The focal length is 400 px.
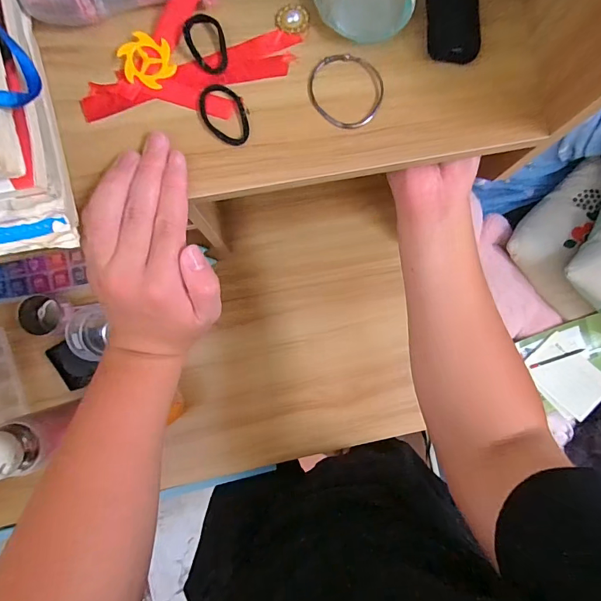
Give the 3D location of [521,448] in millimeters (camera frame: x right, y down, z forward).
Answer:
(177, 118, 300)

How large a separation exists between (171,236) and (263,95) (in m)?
0.130

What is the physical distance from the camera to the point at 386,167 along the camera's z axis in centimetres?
33.0

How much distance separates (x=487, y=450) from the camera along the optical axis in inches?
12.28

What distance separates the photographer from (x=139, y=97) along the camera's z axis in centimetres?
31.5

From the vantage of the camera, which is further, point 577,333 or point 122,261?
point 577,333

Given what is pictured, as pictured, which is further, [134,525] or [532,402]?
[532,402]

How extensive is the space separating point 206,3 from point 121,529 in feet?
1.272

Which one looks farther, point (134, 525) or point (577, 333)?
point (577, 333)

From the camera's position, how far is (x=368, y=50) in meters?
0.319

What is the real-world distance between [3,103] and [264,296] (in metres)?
0.479

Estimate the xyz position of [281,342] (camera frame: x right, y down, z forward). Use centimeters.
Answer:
(-3.2, 7.6, 70.3)

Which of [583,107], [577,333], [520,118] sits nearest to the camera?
[583,107]

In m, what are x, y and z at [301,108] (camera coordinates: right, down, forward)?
(0.002, -0.147, 0.319)

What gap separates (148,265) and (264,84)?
0.165 meters

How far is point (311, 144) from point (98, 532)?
0.322 metres

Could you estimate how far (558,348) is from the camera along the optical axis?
941mm

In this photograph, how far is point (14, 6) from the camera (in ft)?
0.955

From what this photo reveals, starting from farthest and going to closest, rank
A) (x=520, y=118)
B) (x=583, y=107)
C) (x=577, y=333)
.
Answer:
(x=577, y=333) > (x=520, y=118) > (x=583, y=107)

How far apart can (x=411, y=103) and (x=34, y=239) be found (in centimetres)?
30.0

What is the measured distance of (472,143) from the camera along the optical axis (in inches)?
12.78

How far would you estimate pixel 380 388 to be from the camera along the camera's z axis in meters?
0.670

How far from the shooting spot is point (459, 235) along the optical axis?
35.4cm
